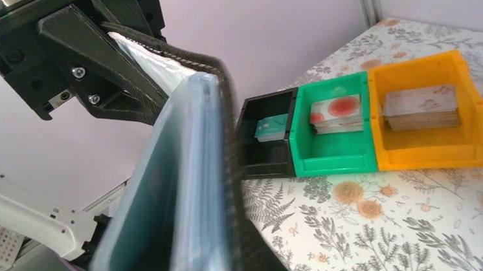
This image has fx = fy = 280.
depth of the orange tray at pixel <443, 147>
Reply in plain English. Measured from the camera, the orange tray is 35.2 cm away.
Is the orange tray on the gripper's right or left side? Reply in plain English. Aligning the TCP with the orange tray requires a shift to the right.
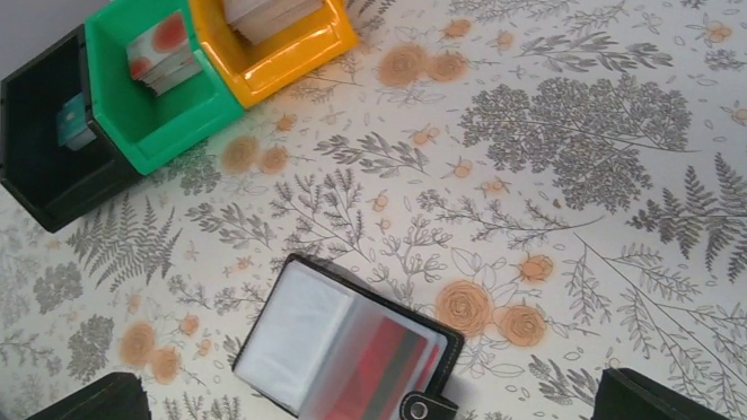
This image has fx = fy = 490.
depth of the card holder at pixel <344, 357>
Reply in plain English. Measured from the camera, the card holder at pixel <344, 357> is 33.8 cm away.
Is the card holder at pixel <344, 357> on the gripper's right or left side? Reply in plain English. Aligning the TCP with the card holder at pixel <344, 357> requires a shift to the left.
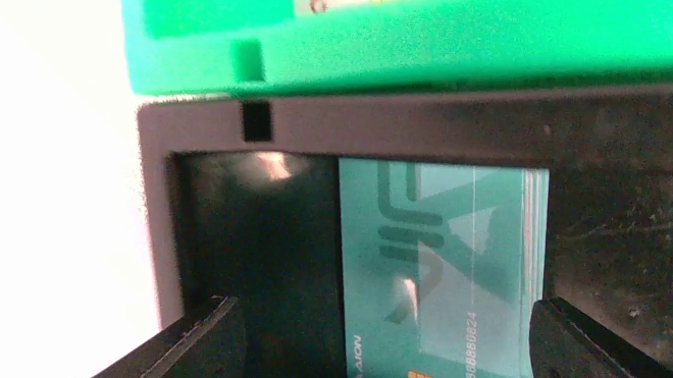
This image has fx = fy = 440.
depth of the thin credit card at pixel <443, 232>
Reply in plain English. Measured from the camera, the thin credit card at pixel <443, 232> is 11.6 cm away.
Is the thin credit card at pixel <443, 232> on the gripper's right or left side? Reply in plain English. Aligning the TCP with the thin credit card at pixel <443, 232> requires a shift to the right.
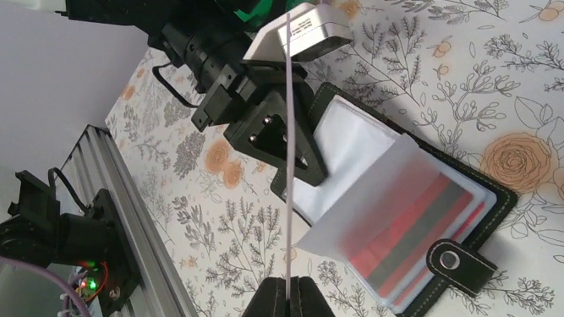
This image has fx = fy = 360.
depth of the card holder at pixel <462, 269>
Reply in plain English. Measured from the camera, the card holder is 19.6 cm away.
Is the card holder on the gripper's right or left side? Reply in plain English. Aligning the TCP with the card holder requires a shift to the right.
